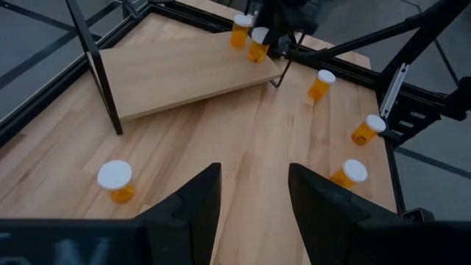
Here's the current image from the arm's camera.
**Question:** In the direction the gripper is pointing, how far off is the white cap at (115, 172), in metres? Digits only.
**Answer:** 0.201

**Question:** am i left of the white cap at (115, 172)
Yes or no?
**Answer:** no

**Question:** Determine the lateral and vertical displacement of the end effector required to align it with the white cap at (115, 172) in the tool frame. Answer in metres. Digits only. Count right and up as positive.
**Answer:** [-0.184, -0.110]

